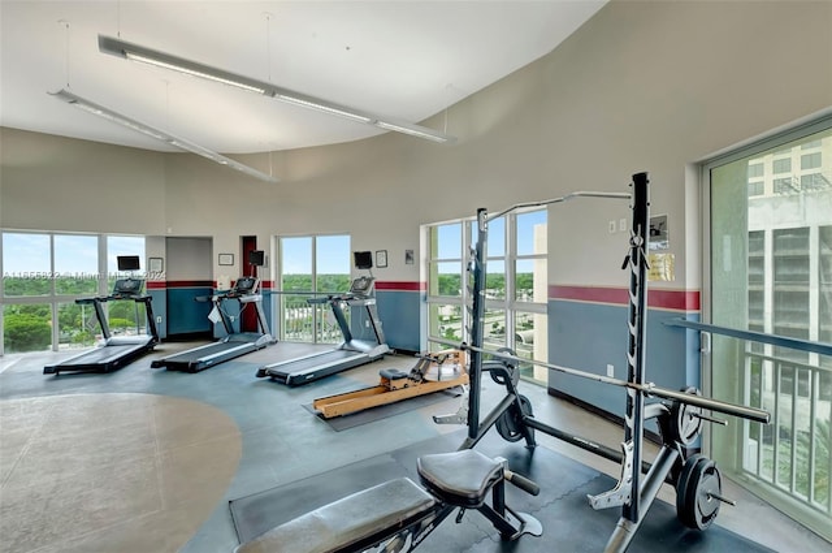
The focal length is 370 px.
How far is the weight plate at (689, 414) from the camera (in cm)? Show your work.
Edges: (688, 387), (688, 446)
Physical size ≈ 35.7 cm
Apparent size = 446 - 387 = 59 px
Distance from the camera = focal length * physical size / apparent size = 370 * 35.7 / 59 = 223.9 cm
